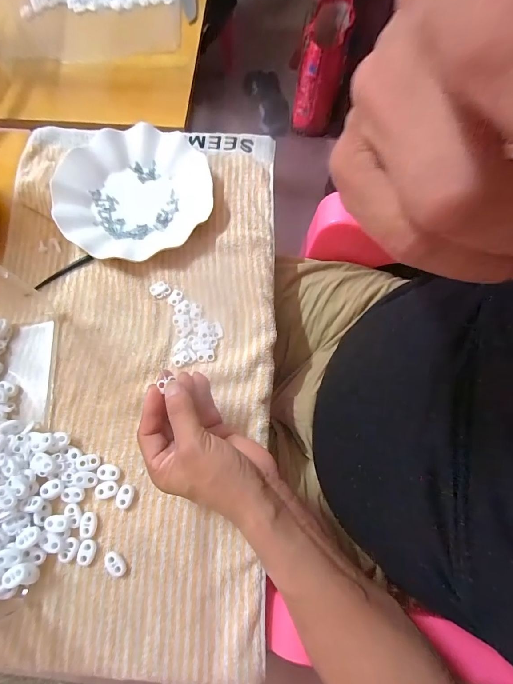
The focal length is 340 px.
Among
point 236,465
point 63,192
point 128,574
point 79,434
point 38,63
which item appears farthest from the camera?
point 38,63

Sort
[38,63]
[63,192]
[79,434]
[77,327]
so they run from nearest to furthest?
[79,434] → [77,327] → [63,192] → [38,63]

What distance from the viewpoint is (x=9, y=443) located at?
28.7cm

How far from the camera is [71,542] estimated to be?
27.1 cm

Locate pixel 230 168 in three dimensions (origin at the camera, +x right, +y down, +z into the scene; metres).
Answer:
(-0.037, -0.215, 0.465)

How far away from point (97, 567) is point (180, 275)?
311mm

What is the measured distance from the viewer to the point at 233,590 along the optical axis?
27.2cm

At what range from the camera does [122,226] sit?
16.08 inches

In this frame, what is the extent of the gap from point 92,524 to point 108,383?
0.14 m

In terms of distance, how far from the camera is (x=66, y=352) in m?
0.34

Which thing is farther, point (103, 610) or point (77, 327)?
point (77, 327)

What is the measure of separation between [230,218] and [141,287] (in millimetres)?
136

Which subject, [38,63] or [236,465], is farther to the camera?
[38,63]

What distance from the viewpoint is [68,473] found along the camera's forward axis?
291 mm

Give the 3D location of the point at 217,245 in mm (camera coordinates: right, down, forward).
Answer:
(-48, -107, 407)

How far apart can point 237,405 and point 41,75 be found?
0.55 metres

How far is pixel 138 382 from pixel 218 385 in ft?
0.28

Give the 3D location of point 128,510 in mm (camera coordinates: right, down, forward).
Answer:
(-123, 162, 291)

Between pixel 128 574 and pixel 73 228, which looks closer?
pixel 128 574

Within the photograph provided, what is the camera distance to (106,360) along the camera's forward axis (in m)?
0.35

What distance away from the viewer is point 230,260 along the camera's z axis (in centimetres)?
40.2

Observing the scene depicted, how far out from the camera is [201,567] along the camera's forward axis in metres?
0.28

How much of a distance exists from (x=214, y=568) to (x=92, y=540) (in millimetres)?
117
